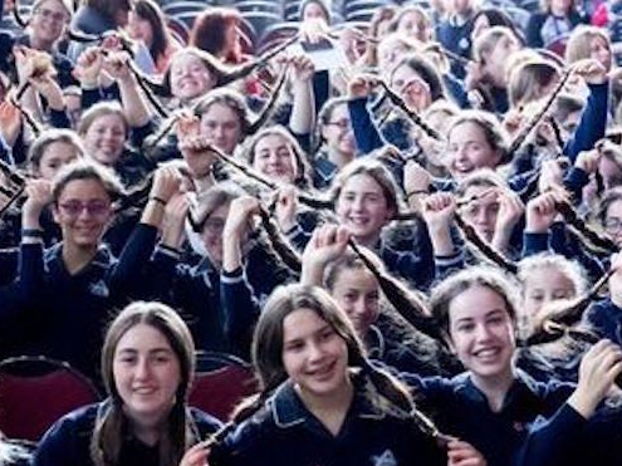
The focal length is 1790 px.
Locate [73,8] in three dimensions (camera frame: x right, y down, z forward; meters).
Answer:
(-1.13, -1.07, 8.48)

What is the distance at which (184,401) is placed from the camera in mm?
3307

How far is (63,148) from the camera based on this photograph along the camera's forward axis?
17.2 feet

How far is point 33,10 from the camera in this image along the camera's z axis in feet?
25.3

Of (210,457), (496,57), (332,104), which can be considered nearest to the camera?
(210,457)

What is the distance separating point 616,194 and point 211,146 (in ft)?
4.05

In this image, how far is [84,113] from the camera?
5.75m

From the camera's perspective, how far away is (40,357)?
13.4 ft

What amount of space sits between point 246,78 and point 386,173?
2.40 metres

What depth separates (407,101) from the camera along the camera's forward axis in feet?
20.9

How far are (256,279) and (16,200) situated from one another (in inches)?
31.3

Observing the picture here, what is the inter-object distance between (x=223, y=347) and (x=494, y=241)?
2.73ft

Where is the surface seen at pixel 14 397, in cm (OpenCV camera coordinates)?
(-63, 35, 376)

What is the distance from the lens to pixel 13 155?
607 cm

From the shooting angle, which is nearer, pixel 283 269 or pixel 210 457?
pixel 210 457

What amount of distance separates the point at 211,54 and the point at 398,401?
4281mm

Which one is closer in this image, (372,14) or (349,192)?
(349,192)

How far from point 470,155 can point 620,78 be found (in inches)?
51.0

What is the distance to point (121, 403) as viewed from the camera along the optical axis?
326 cm

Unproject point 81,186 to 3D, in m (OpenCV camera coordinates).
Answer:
(-0.58, -0.12, 4.46)

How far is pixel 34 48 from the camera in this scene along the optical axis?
7.50 metres

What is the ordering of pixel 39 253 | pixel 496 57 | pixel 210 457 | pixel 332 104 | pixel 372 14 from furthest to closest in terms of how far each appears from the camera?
pixel 372 14
pixel 496 57
pixel 332 104
pixel 39 253
pixel 210 457

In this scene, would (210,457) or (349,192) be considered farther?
(349,192)
